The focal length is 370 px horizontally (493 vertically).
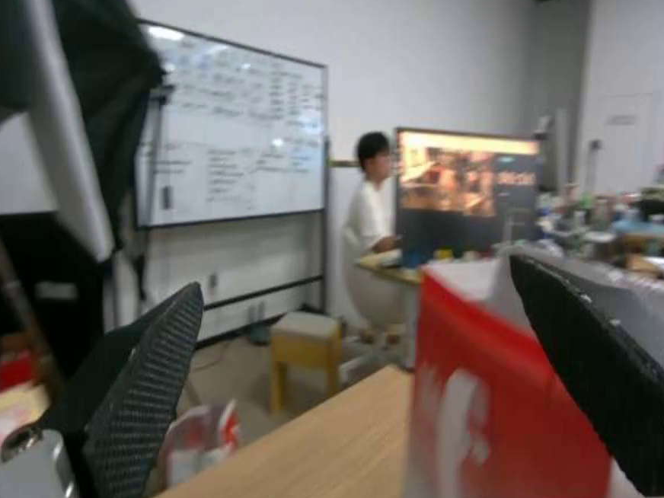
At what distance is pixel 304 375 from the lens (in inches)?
96.78

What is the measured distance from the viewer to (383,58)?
3.348 m

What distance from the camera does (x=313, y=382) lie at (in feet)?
7.842

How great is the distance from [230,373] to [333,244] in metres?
1.214

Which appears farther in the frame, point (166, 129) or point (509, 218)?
point (166, 129)

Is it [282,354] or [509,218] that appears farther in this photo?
[282,354]

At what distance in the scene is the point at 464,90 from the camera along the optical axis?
4307 millimetres

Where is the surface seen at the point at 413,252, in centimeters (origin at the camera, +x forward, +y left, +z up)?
(150.8, -32.3, -1.0)

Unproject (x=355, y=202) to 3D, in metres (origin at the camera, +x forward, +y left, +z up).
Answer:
(2.348, -0.141, 0.221)

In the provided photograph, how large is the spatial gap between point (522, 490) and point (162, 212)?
2.253 metres

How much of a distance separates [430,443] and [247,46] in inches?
97.19

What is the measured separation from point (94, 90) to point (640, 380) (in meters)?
1.097

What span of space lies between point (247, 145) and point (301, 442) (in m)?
2.060

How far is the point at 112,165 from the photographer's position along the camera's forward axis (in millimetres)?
949

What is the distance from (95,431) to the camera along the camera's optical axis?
0.067 m

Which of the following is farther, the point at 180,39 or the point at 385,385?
the point at 180,39

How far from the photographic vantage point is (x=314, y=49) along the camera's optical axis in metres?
2.831

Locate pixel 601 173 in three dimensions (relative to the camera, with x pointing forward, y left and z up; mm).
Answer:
(4659, -3337, 700)

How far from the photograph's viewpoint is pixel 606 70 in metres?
4.560

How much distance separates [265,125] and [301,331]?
117.1 cm

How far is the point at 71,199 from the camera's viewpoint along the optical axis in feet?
2.677

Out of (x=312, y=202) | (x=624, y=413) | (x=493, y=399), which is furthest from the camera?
(x=312, y=202)

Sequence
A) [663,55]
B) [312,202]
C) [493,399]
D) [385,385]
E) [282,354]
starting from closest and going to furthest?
[493,399], [385,385], [282,354], [312,202], [663,55]
